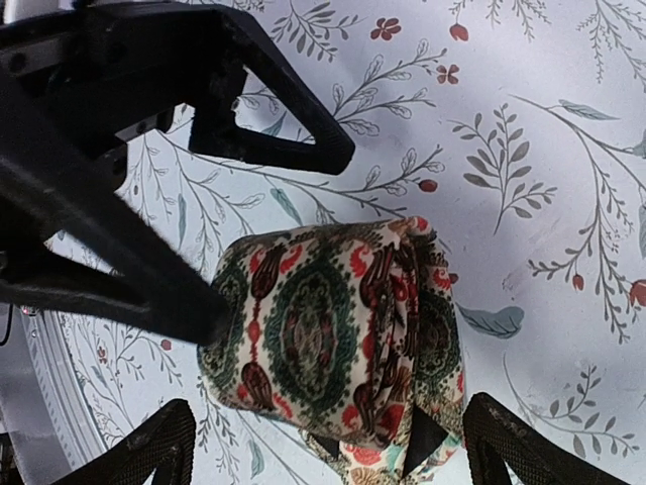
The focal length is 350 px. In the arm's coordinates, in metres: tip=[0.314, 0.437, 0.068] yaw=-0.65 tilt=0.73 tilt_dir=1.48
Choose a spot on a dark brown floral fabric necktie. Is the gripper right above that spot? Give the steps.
Dark brown floral fabric necktie: at (339, 349)
Spot straight below the gripper: (329, 416)
Error right in the image ~ 0.009 m
Error up in the image ~ 0.023 m
Image right, in the arm's axes = (cos(yaw), sin(yaw)) = (cos(-0.65), sin(-0.65)) = (0.796, -0.605)
Image up, in the arm's axes = (-sin(yaw), cos(yaw)) = (0.605, 0.796)
Move = error right * image right + error up * image up = 0.009 * (0.796, -0.605) + 0.023 * (0.605, 0.796) = (0.021, 0.013) m
Goal = tip + move = (0.314, 0.437) + (0.021, 0.013) = (0.335, 0.450) m
Distance to move = sqrt(0.021**2 + 0.013**2) = 0.025 m
Lined up (within 0.02 m)? 0.025 >= 0.02, so no
